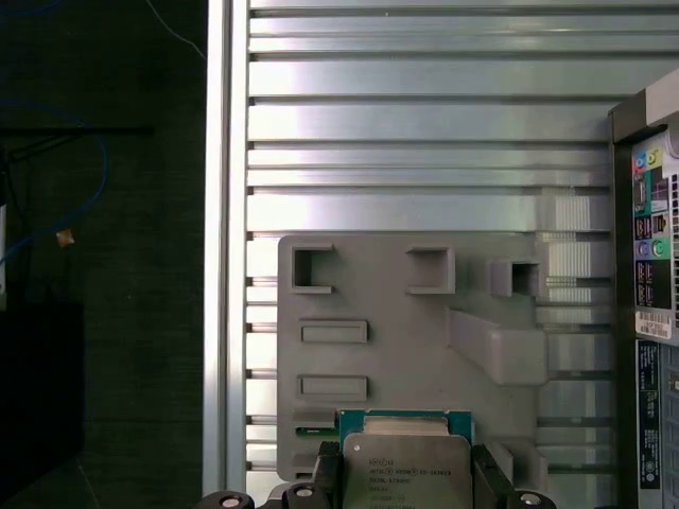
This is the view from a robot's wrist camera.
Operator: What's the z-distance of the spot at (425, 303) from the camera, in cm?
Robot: Roughly 35.3 centimetres.
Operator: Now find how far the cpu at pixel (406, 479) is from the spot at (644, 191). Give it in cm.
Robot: Roughly 32.0 centimetres.
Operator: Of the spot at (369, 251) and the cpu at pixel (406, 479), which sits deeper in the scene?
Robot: The spot at (369, 251).
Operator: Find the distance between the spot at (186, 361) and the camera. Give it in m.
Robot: Roughly 1.190 metres.
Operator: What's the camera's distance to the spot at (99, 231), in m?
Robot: Roughly 1.209 metres.
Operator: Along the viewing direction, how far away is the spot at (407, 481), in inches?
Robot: Roughly 5.0 inches.
